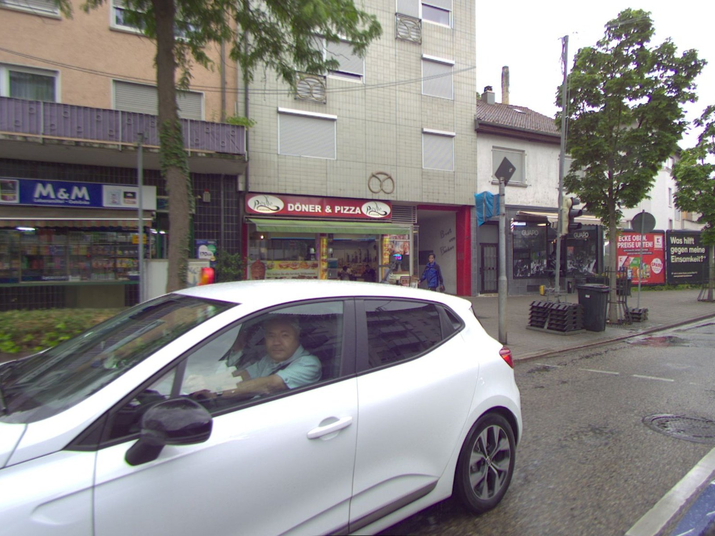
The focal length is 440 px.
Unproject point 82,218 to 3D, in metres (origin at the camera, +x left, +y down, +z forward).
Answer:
(7.00, -1.23, 11.49)

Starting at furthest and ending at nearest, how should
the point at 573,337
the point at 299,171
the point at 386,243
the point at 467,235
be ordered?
the point at 467,235
the point at 386,243
the point at 299,171
the point at 573,337

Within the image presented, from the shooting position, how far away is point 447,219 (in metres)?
19.7

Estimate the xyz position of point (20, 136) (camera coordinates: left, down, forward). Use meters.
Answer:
(8.16, -3.07, 10.95)

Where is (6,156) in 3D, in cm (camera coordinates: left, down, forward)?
(918, -283, 1183)

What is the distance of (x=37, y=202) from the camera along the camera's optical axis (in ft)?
40.0

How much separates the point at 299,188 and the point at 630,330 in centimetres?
1038

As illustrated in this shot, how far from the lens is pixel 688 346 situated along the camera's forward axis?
8.24m

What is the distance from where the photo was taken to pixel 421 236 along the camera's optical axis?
2164cm

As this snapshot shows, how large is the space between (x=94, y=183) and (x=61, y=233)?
5.39 ft

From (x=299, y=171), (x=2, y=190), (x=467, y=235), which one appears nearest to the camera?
(x=2, y=190)

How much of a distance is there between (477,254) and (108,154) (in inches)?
528

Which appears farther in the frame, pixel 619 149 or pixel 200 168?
pixel 200 168

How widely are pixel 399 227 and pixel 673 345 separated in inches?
332

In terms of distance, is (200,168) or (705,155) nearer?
(200,168)

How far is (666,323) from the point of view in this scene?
11369 millimetres

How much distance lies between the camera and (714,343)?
8.53m

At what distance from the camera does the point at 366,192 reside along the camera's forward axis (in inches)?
628

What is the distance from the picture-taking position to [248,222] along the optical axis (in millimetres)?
14836

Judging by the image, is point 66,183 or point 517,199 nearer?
point 66,183

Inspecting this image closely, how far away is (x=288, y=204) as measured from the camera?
1496cm

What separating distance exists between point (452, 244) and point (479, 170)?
3233mm

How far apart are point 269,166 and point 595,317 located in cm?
1046
